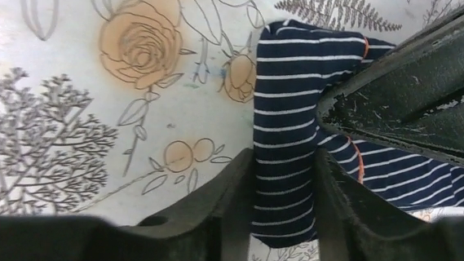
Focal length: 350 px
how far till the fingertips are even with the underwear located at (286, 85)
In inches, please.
0.7
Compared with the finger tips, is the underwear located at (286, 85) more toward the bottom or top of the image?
top
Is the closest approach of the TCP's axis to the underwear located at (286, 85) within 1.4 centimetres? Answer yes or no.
no
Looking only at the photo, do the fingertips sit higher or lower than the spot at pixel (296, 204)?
higher
